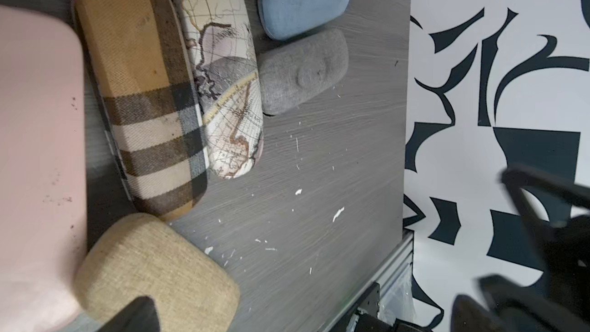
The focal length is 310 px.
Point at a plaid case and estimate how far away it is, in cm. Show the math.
Position in the image: (128, 24)
Edge pixels: (102, 103), (192, 78)
Span in pixels = sqrt((192 - 102)^2 + (103 - 78)^2) = 93 px
Actual span: about 5.7 cm
Distance = focal length * actual span / span in pixels = 310 * 5.7 / 93 = 19.0 cm
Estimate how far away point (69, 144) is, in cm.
16.6
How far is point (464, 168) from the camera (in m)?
0.692
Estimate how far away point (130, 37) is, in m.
0.176
